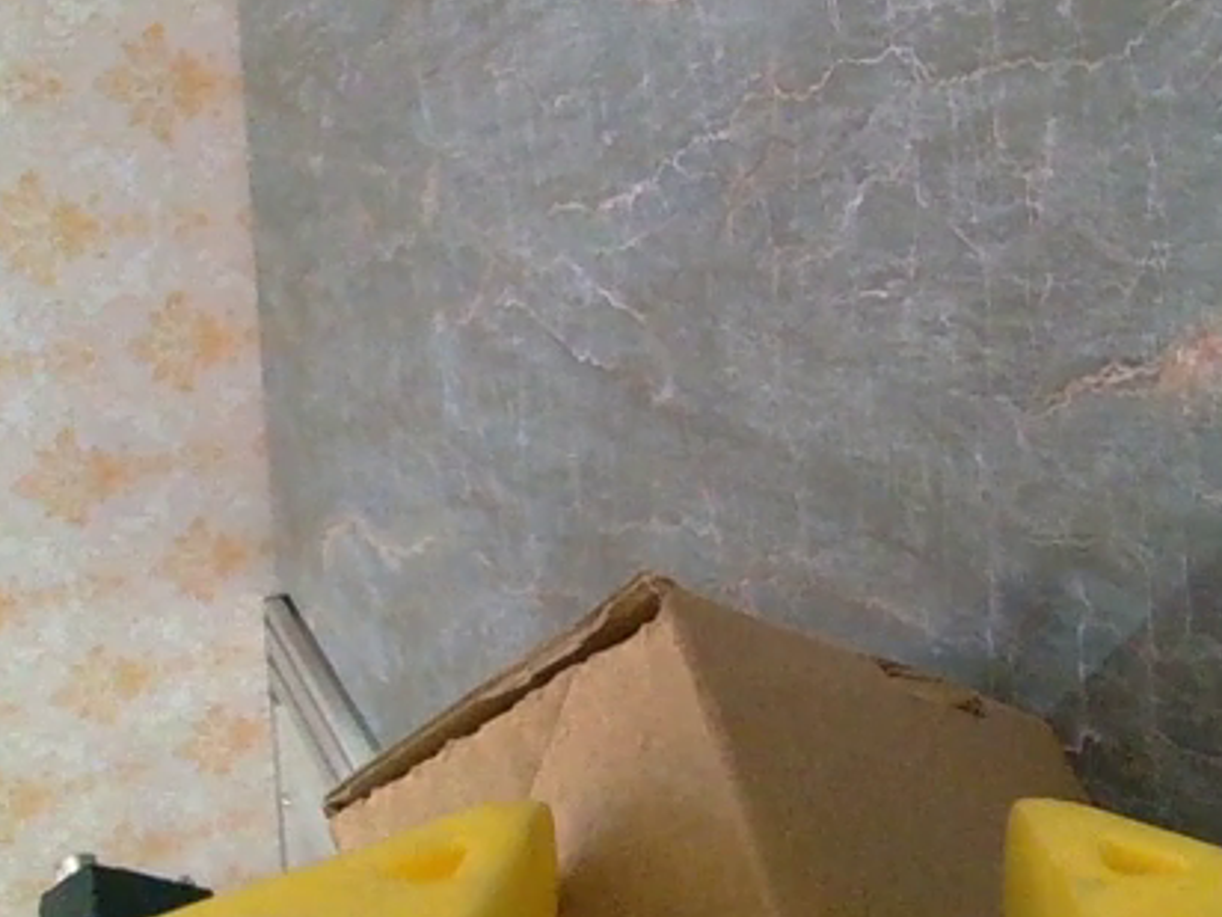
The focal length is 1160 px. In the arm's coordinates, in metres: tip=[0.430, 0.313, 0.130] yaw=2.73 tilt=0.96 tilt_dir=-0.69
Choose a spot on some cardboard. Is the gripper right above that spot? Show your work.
Cardboard: pixel (778, 799)
Going straight down, the gripper lands at: (784, 854)
Offset right in the image ≈ 0.001 m
Offset up in the image ≈ 0.006 m
Image right, in the arm's axes = (cos(yaw), sin(yaw)) = (cos(2.73), sin(2.73)) = (-0.916, 0.400)
Image up, in the arm's axes = (-sin(yaw), cos(yaw)) = (-0.400, -0.916)
Move = offset right × image right + offset up × image up = 0.001 × (-0.916, 0.400) + 0.006 × (-0.400, -0.916) = (-0.003, -0.005) m
Target = tip + move = (0.430, 0.313) + (-0.003, -0.005) = (0.427, 0.308) m
Length of the move = √((-0.003)² + (-0.005)²) = 0.006 m
Lined up (within 0.02 m)? 0.006 < 0.02, so yes
